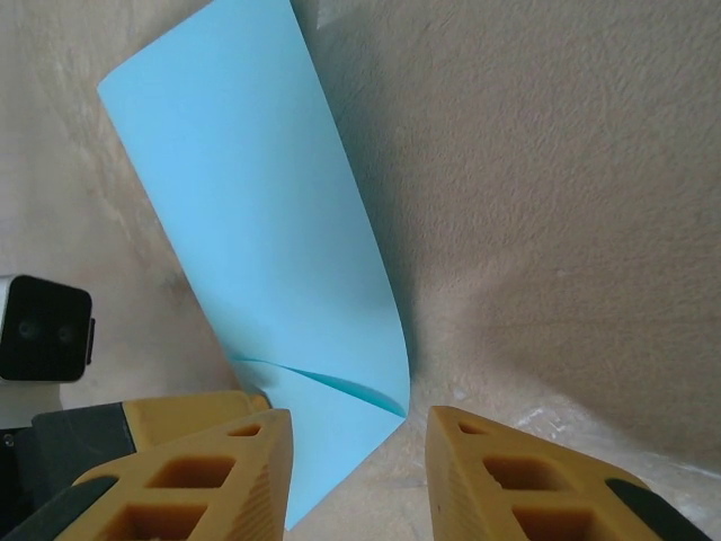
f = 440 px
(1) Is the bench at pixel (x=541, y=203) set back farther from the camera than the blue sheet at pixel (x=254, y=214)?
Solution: no
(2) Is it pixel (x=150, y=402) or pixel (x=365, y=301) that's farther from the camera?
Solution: pixel (x=150, y=402)
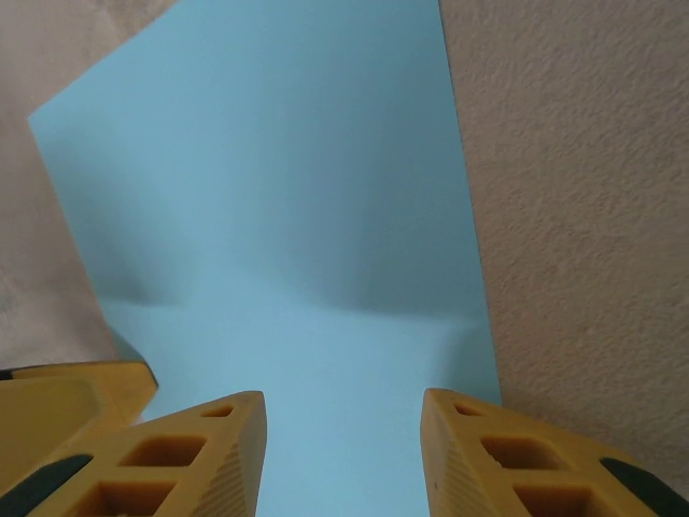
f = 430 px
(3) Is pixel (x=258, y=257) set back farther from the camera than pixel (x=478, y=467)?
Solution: yes
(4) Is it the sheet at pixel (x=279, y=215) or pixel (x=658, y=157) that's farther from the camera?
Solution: the sheet at pixel (x=279, y=215)
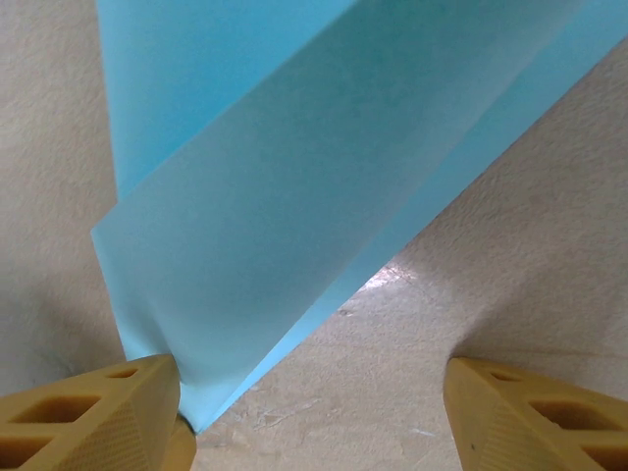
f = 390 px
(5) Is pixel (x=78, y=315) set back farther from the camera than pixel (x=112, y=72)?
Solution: yes
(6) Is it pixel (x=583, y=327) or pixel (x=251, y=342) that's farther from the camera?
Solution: pixel (x=251, y=342)
